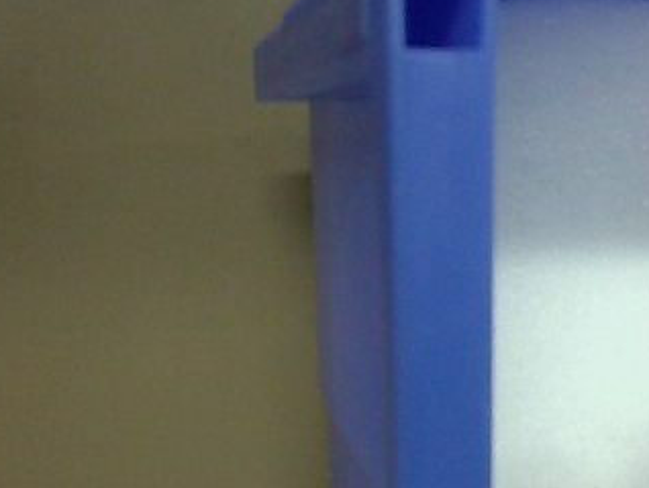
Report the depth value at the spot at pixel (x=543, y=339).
28.1 cm.
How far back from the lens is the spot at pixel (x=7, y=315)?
29.1 cm.
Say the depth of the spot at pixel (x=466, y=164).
9.9 cm.
